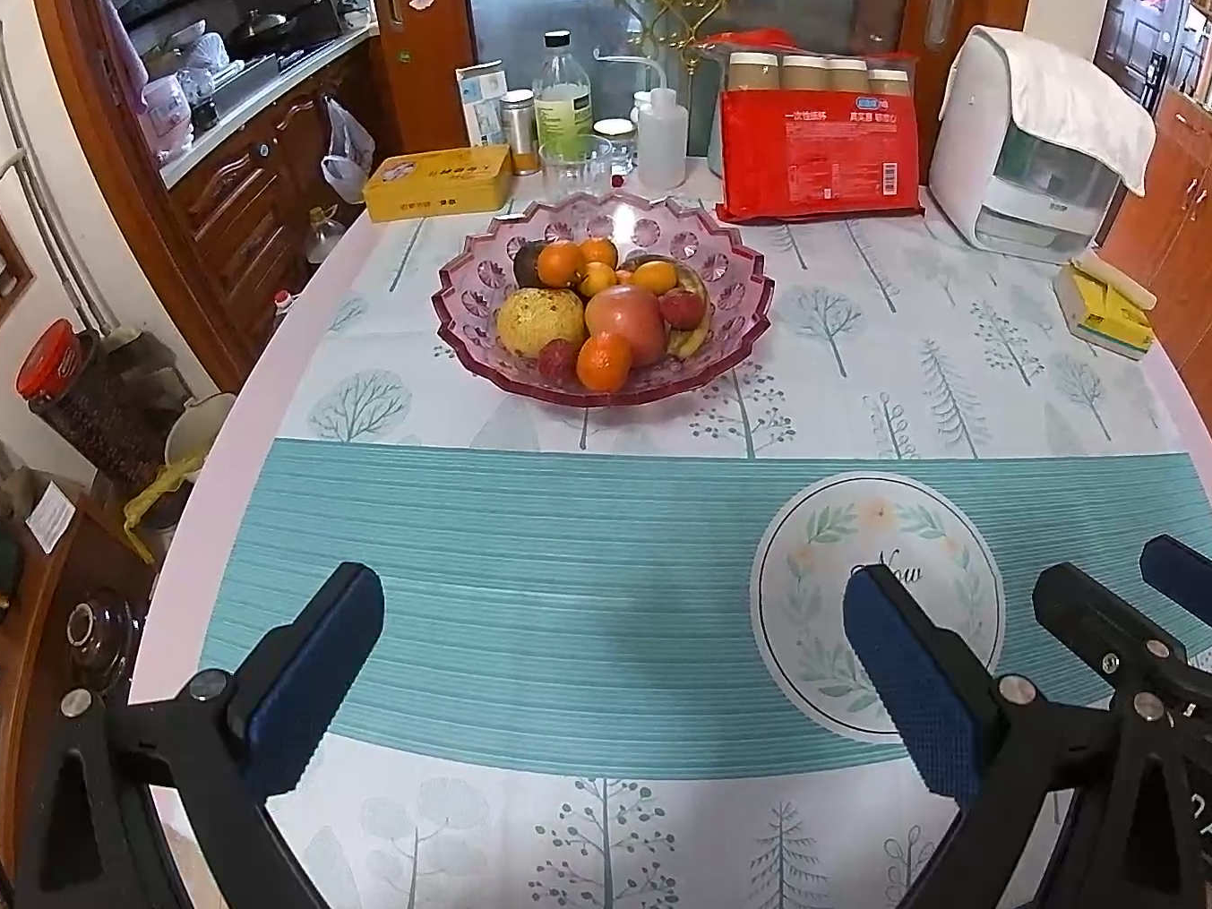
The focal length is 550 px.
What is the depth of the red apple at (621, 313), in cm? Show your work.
Physical size ~ 6.8 cm
Edge pixels: (596, 295), (666, 346)
Apparent size = sqrt((666 - 596)**2 + (346 - 295)**2) = 87 px
Distance = focal length * physical size / apparent size = 550 * 6.8 / 87 = 43.0 cm
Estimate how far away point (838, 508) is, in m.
0.378
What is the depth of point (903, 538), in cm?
35.9
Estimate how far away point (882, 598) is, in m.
0.092
